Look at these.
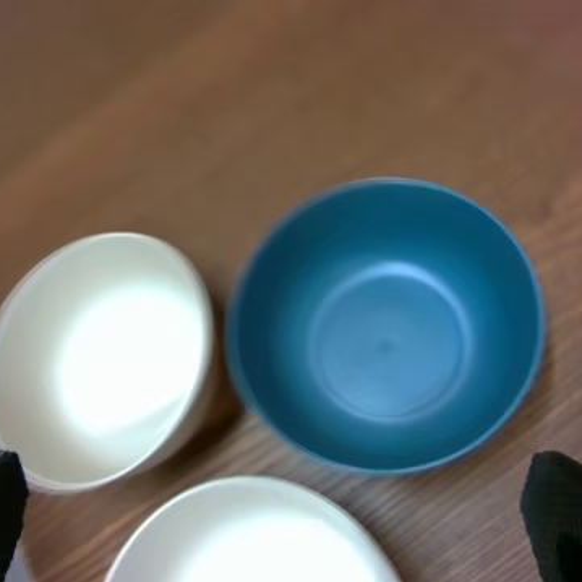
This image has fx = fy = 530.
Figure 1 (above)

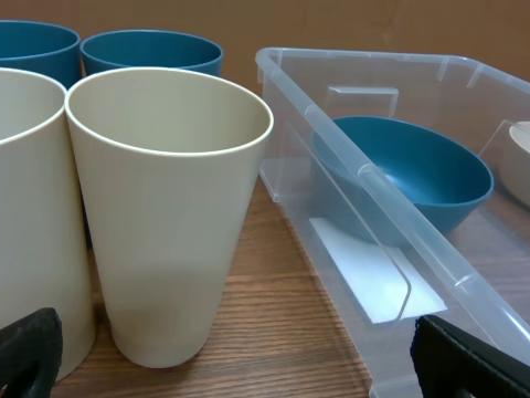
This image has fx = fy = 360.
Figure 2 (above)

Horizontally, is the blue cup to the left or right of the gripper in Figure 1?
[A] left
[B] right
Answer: B
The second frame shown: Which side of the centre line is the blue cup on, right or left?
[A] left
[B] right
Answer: A
